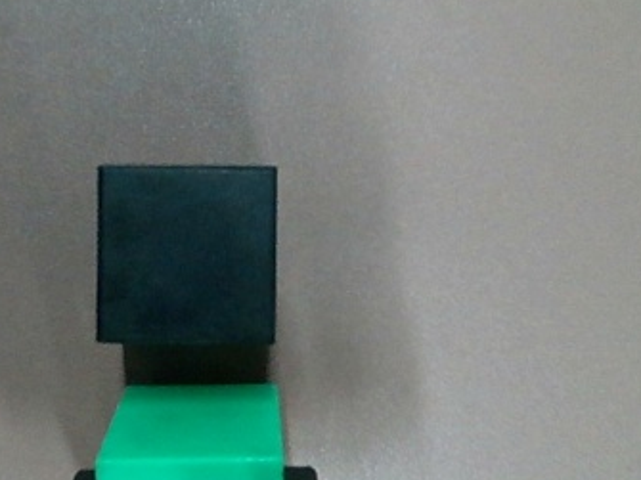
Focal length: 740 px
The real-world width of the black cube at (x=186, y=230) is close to 0.03 metres.
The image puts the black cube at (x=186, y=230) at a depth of 0.14 metres.
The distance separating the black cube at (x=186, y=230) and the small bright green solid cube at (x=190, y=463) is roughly 0.04 metres.
